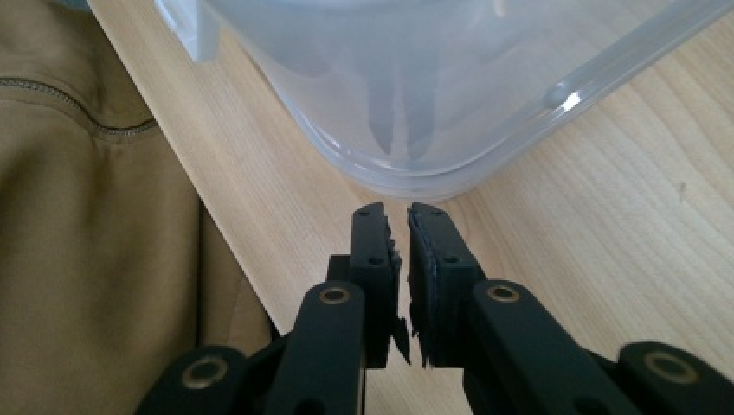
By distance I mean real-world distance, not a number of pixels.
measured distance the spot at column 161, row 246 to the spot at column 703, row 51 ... 325 mm
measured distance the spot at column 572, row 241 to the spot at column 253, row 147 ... 186 mm
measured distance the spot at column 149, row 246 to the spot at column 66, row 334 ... 66 mm
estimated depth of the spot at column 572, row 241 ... 192 mm
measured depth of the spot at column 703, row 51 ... 188 mm
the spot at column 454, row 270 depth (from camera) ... 76 mm
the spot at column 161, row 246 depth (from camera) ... 244 mm
